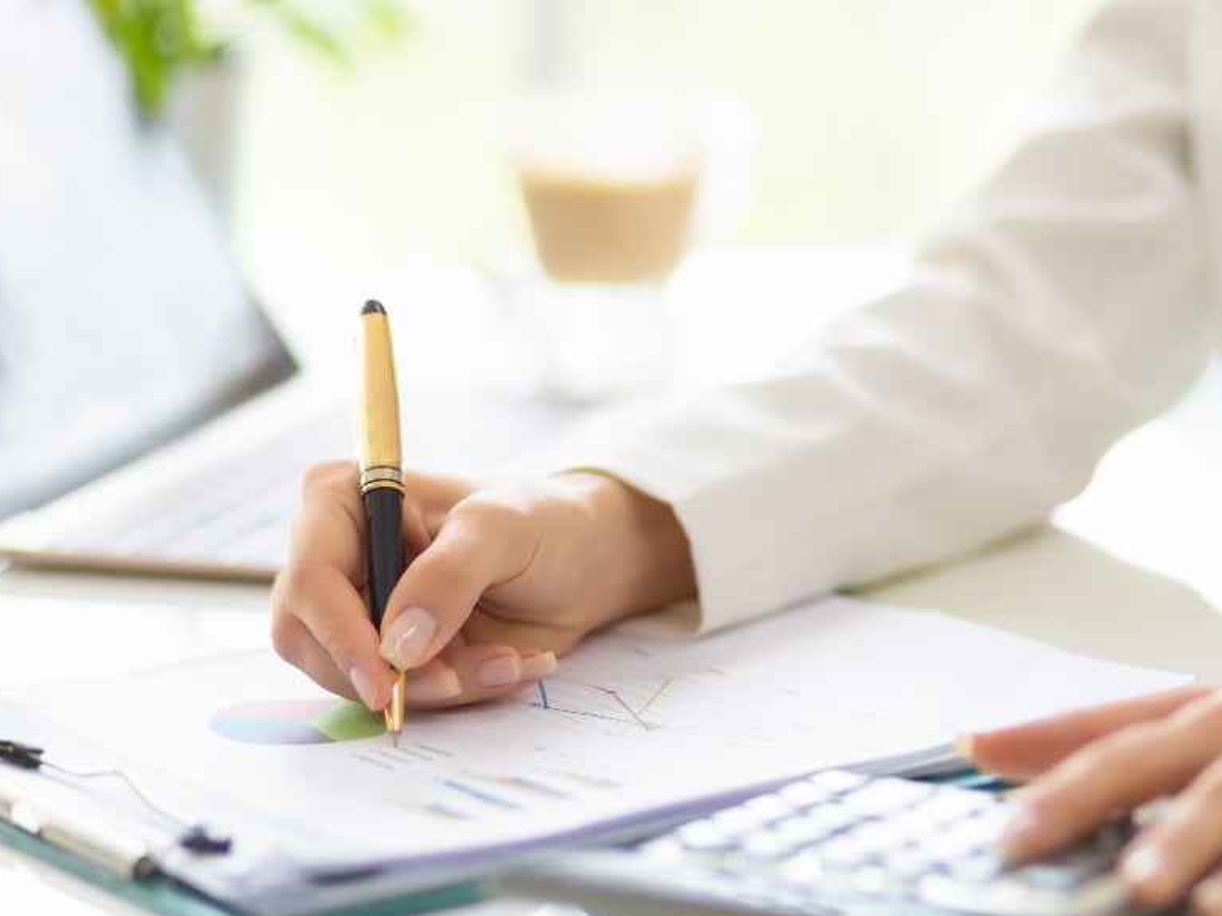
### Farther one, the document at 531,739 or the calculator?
document

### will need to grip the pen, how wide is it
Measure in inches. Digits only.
0.4

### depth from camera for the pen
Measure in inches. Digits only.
27.8

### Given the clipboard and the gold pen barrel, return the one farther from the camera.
gold pen barrel

